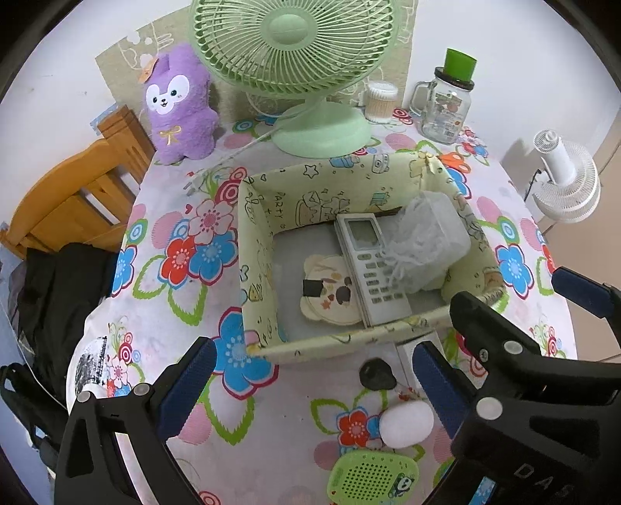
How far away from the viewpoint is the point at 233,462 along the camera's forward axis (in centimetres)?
18.0

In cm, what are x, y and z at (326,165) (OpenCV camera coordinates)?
(1.2, -9.4, 19.7)

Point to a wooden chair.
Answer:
[70, 201]

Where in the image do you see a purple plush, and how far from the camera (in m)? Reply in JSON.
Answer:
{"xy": [177, 105], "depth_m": 0.267}

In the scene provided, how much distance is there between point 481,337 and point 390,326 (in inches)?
2.76

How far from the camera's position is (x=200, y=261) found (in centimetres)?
27.6

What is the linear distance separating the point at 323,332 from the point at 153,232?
289 millimetres

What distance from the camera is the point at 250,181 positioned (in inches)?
7.74

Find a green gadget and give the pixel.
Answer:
(368,475)

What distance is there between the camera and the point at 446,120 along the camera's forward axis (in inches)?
11.97

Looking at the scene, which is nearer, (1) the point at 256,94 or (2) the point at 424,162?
(2) the point at 424,162

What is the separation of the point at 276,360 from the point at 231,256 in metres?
0.17

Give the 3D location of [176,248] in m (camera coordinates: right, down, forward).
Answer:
(-0.188, -0.032, 0.288)

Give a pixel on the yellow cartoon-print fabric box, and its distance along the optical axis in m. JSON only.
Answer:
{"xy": [256, 249], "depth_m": 0.182}

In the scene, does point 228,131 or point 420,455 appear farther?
point 228,131

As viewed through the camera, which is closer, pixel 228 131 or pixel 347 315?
pixel 347 315

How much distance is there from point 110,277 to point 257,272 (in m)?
0.74

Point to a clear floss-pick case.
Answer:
(424, 240)

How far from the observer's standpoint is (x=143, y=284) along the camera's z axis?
268mm

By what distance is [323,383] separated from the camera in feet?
0.70

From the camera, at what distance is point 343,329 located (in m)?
0.23

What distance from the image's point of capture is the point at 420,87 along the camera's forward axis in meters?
0.30

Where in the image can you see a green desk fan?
(295, 59)
